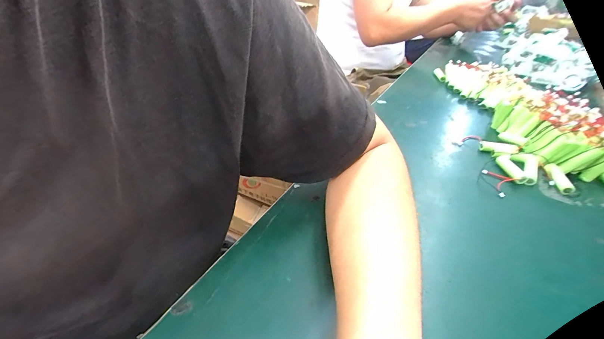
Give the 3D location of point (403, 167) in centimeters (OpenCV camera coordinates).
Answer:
(10.2, -0.2, 27.9)

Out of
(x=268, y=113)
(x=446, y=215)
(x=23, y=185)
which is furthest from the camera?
(x=446, y=215)

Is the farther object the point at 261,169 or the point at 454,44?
the point at 454,44

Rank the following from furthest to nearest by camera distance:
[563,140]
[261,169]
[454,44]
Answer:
[454,44] > [563,140] > [261,169]

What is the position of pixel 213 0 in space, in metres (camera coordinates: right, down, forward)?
(-0.050, -0.095, 0.155)

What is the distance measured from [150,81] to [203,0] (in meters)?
0.058

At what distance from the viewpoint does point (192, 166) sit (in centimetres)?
21.5

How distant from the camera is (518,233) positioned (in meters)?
0.309

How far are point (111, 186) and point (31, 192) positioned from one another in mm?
38

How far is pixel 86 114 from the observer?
151mm

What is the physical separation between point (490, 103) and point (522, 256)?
1.164 feet

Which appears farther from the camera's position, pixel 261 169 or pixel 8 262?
pixel 261 169

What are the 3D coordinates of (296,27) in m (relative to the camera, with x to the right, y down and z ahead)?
(-0.004, -0.099, 0.192)

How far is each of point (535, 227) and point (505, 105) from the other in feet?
0.817

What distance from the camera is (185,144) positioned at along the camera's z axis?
201mm

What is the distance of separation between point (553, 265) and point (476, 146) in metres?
0.208

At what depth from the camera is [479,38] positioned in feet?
3.299

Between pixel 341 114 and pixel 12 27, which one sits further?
pixel 341 114

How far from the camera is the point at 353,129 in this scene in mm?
250

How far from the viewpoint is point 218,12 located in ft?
0.520

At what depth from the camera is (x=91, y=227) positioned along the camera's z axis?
7.41 inches

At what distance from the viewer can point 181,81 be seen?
6.92 inches

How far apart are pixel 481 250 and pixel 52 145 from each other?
14.86 inches
